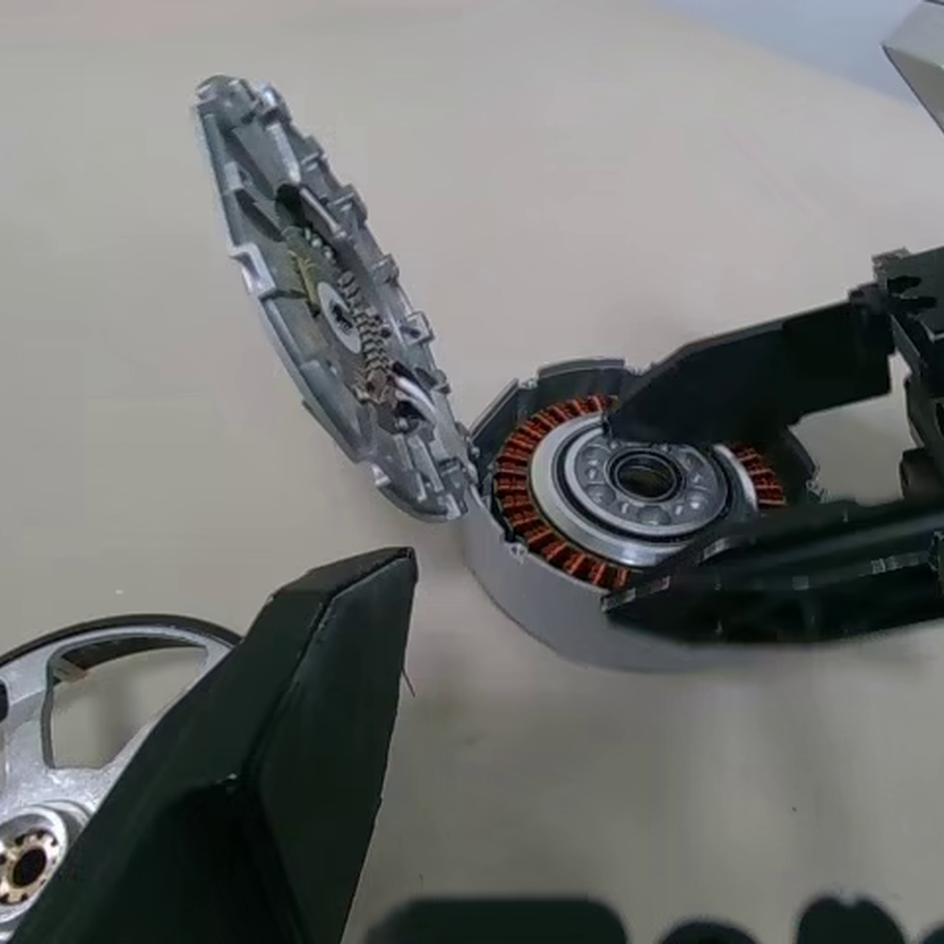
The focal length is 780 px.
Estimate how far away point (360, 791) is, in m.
0.082
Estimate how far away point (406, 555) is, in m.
0.103
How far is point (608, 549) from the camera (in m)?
0.168
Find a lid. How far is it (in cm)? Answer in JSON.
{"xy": [349, 335], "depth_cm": 13.7}
